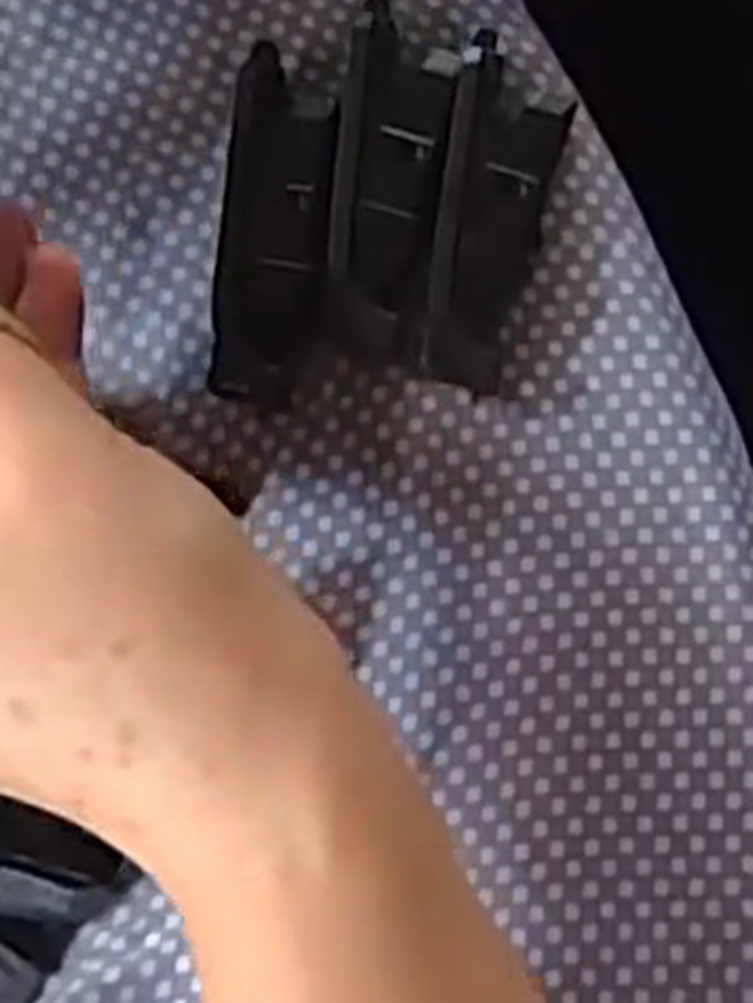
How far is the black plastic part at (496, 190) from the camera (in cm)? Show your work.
Endpoints: (496, 35), (439, 382)
True size ≈ 7.2 cm
Size in the image = √((496 - 439)² + (382 - 35)²) = 352 px
Focal length ≈ 1490 px
Distance = focal length × true size / size in the image = 1490 × 7.2 / 352 = 30.5 cm
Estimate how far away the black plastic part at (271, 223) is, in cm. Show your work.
Endpoints: (275, 44), (248, 403)
True size ≈ 7.3 cm
Size in the image = √((275 - 248)² + (403 - 44)²) = 360 px
Distance = focal length × true size / size in the image = 1490 × 7.3 / 360 = 30.2 cm
